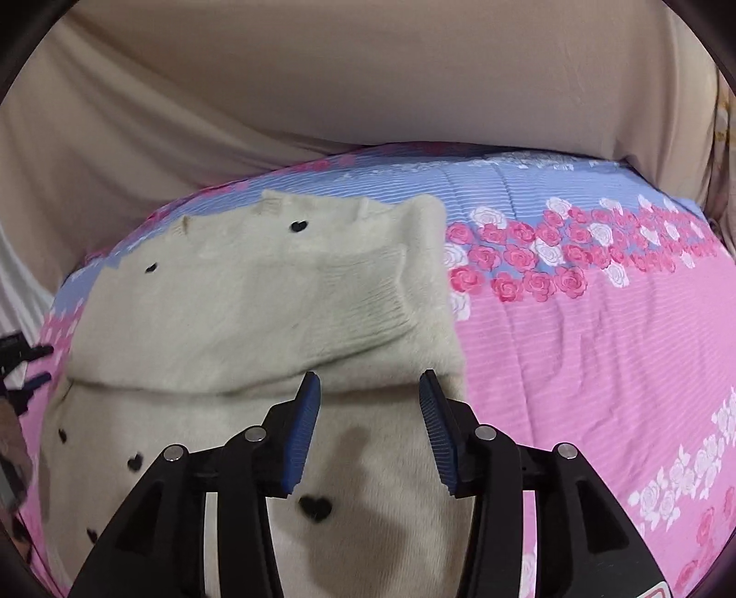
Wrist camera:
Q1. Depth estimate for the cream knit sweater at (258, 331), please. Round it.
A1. About 0.21m

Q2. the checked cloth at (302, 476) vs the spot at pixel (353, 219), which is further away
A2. Not in frame

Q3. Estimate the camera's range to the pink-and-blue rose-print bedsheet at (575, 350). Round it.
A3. About 0.18m

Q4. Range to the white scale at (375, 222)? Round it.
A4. White scale not visible

